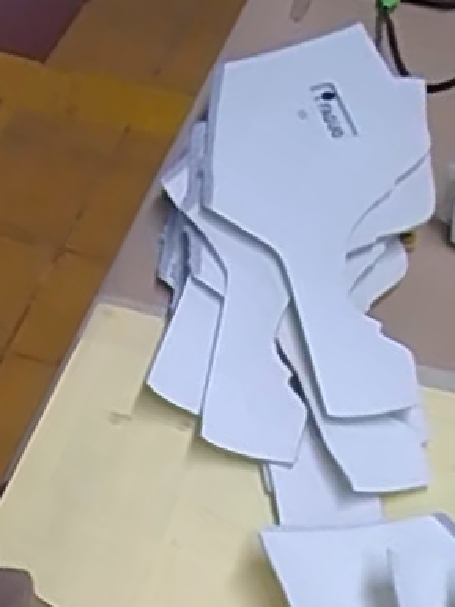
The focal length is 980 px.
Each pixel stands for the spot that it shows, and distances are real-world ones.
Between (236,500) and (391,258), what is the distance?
124 mm

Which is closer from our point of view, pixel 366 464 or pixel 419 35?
pixel 366 464

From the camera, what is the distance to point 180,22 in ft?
5.854

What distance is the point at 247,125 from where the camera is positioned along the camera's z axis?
1.426 ft

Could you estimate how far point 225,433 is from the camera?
34.4 cm

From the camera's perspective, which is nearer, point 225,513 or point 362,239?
point 225,513

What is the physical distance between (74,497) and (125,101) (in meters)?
1.215

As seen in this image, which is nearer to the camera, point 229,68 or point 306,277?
point 306,277

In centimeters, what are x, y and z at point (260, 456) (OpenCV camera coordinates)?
(1.2, 5.4, 34.4)

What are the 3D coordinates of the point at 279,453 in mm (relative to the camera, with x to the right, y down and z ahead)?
(18, 53, 345)

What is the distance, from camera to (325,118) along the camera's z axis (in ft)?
1.434

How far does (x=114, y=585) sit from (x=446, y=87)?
1.008 feet

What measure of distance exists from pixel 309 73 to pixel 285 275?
114 millimetres

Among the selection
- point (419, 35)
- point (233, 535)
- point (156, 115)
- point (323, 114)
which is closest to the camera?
point (233, 535)

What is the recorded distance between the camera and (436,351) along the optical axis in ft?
1.268

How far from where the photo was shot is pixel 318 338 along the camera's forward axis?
36.7cm

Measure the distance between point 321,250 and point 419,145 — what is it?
0.070 meters

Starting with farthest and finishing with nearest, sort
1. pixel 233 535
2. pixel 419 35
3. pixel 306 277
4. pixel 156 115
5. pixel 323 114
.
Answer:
pixel 156 115 > pixel 419 35 > pixel 323 114 > pixel 306 277 > pixel 233 535

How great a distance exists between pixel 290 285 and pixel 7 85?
1.282 metres

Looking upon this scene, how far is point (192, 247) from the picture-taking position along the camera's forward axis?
39.3 cm

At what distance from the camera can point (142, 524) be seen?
13.25 inches

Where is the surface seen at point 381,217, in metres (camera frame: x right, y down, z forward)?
(0.062, -0.034, 0.399)

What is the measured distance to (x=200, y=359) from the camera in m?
0.366
